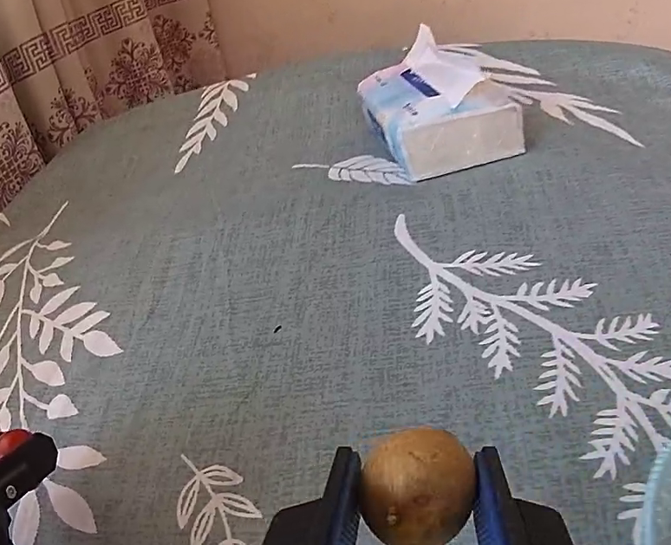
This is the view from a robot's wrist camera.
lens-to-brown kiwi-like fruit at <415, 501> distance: 10.2 cm.
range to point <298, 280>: 32.1 cm.
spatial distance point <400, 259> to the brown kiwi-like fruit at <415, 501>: 21.8 cm.
